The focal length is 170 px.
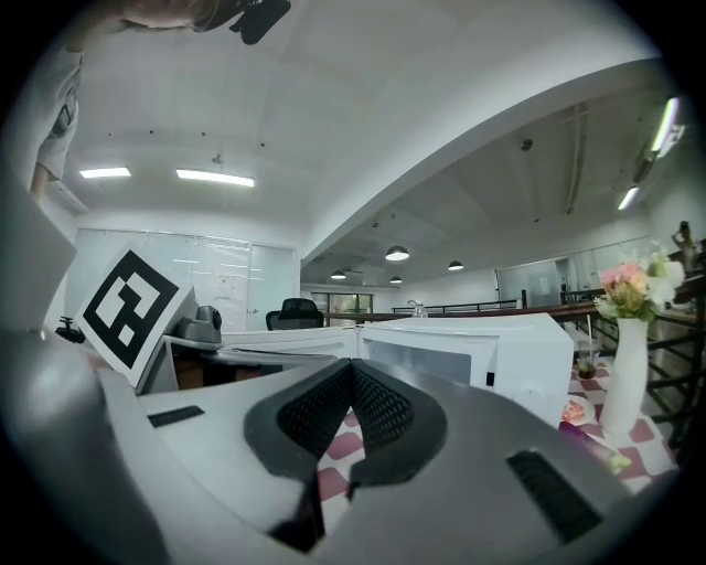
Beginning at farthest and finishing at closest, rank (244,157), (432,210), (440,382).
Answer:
(432,210), (244,157), (440,382)

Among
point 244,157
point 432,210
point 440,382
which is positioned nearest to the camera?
point 440,382

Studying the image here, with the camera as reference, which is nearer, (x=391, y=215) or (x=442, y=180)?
(x=442, y=180)

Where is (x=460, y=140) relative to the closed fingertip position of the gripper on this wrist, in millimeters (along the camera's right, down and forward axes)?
(746, -1037, 738)

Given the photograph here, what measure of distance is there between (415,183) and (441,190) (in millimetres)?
2050

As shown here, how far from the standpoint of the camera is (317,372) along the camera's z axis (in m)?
0.084

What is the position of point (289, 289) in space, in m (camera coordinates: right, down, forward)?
(-1.366, 0.188, 3.319)

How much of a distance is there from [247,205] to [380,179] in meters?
2.959

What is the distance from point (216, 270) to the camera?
2582 millimetres

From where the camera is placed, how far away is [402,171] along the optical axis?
1265 mm

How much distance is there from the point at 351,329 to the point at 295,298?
1.039 meters

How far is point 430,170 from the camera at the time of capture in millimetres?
1167

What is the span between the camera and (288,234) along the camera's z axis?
132.05 inches

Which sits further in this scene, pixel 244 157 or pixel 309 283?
pixel 309 283

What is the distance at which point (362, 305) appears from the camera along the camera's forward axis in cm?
573.3

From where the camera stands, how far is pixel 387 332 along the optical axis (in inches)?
14.30

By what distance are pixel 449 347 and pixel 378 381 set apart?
230mm

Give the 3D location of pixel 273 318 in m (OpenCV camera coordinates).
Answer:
(-0.645, 0.296, 1.211)

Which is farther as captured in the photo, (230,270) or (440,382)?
(230,270)

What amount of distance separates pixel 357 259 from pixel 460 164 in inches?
161.37

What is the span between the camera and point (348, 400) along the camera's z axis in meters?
0.096

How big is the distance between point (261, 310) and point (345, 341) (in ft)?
10.399

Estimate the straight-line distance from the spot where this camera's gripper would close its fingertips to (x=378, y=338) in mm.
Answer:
299

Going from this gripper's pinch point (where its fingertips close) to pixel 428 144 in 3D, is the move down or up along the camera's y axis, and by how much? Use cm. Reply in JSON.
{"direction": "up", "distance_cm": 113.5}

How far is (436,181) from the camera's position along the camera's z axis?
102.43 inches

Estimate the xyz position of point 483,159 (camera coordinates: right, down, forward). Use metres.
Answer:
(2.052, -1.940, 1.909)

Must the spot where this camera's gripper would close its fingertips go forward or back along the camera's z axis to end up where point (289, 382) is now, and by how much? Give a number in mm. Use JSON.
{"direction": "back", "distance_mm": 34}
